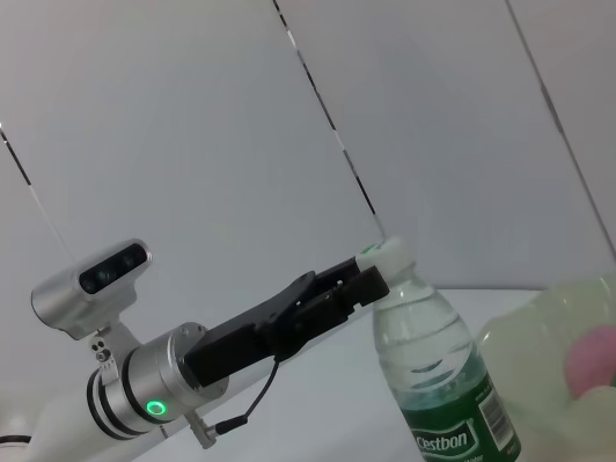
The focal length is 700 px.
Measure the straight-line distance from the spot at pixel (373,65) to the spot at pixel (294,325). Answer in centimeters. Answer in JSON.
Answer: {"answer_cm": 50.7}
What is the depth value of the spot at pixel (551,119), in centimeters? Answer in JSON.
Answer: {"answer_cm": 66.6}
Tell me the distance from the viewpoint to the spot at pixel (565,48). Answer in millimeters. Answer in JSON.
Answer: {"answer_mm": 615}
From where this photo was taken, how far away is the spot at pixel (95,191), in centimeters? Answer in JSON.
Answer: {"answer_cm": 88.6}
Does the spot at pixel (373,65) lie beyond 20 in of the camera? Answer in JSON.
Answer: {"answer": true}
